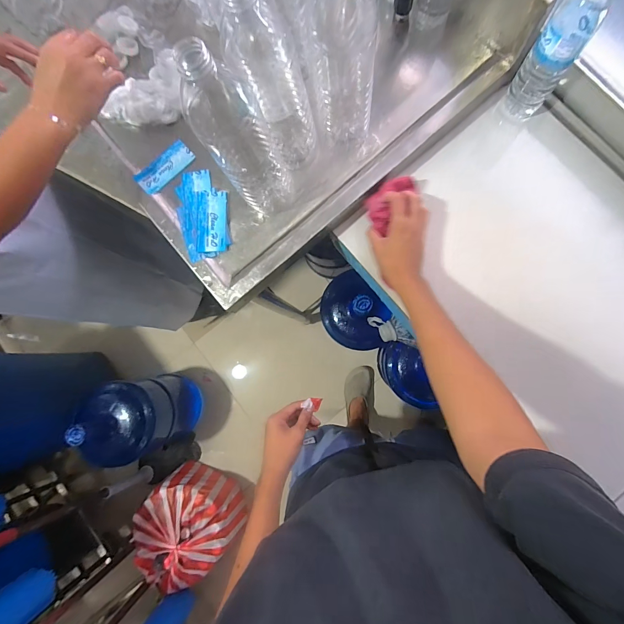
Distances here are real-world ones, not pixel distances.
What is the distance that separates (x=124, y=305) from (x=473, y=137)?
1082 mm

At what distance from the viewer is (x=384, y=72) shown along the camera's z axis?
2.109 ft

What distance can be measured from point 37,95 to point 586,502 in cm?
71.0

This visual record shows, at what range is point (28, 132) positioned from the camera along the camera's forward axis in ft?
1.47

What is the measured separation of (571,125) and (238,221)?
1.961 ft

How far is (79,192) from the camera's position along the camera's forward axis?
0.78 m

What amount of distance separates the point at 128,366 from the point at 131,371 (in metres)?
0.03

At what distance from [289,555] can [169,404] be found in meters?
0.96

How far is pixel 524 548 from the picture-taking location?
0.717ft

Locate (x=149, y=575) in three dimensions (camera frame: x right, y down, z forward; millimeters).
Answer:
(-522, 863, 1156)

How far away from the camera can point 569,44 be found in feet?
1.33

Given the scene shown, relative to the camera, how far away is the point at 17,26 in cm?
63.9

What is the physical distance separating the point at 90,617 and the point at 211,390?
99.4cm

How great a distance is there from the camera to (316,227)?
0.52 m

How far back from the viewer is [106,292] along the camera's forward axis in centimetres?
101.3

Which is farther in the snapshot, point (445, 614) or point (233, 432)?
point (233, 432)

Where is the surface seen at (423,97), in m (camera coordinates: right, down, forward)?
(0.225, -0.429, 0.638)

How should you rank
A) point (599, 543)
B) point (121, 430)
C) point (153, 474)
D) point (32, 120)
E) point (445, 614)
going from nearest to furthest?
1. point (599, 543)
2. point (445, 614)
3. point (32, 120)
4. point (121, 430)
5. point (153, 474)

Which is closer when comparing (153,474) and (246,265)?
(246,265)

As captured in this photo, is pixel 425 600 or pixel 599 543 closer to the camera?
pixel 599 543

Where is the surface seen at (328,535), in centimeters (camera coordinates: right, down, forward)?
(1.9, 23.0, 34.7)

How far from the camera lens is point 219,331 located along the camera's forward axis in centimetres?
143.4

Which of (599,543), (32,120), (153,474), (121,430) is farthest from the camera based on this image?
(153,474)
